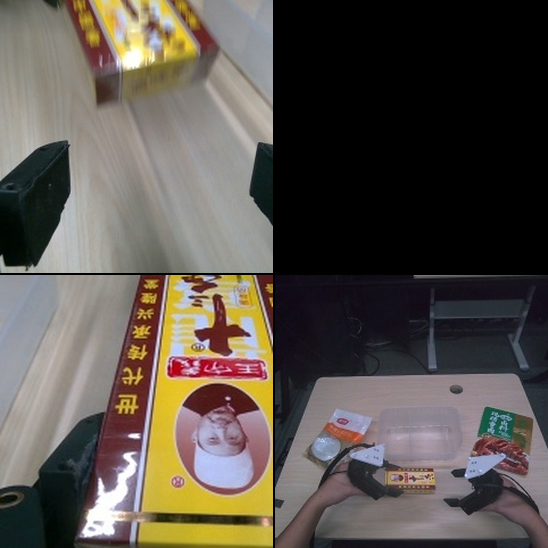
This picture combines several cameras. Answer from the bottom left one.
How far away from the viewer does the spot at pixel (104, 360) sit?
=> Along the camera's viewing axis, the spot at pixel (104, 360) is 22.7 cm out.
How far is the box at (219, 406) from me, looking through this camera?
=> The estimated depth of the box at (219, 406) from the camera is 7.7 cm.
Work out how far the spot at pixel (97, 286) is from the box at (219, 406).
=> The 3D distance between the spot at pixel (97, 286) and the box at (219, 406) comes to 22.5 cm.
